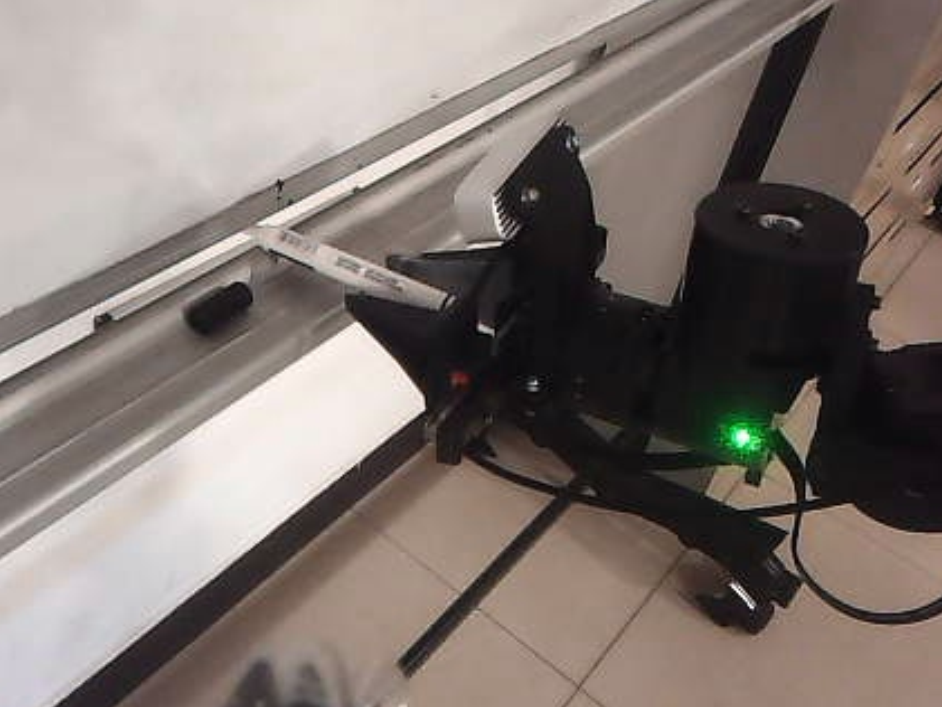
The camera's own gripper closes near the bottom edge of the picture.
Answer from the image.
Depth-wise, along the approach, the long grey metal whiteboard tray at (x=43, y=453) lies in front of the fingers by 27.2 cm.
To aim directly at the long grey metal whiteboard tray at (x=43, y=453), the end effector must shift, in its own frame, down.
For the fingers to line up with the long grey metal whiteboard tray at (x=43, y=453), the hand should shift 13.2 cm left.
